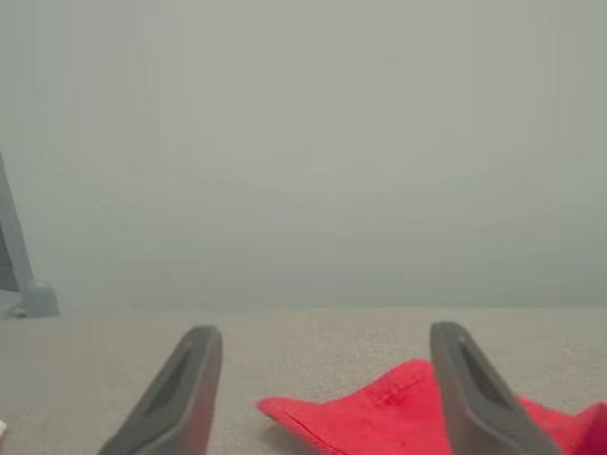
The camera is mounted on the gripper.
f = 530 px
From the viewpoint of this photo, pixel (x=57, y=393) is 365 mm away.
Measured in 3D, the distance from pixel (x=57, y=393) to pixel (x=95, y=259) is 438 mm.
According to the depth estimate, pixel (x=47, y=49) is 674 mm from the camera.
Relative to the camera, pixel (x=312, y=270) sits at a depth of 781 mm.
